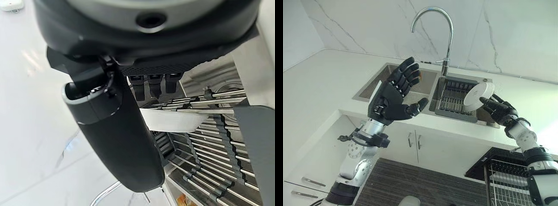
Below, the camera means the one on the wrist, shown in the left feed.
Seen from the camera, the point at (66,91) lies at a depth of 5 centimeters.
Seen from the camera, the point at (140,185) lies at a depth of 8 centimeters.
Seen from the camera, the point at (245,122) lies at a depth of 12 centimeters.
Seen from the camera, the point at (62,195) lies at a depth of 41 centimeters.
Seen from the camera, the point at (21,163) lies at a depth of 38 centimeters.
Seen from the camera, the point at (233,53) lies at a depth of 10 centimeters.
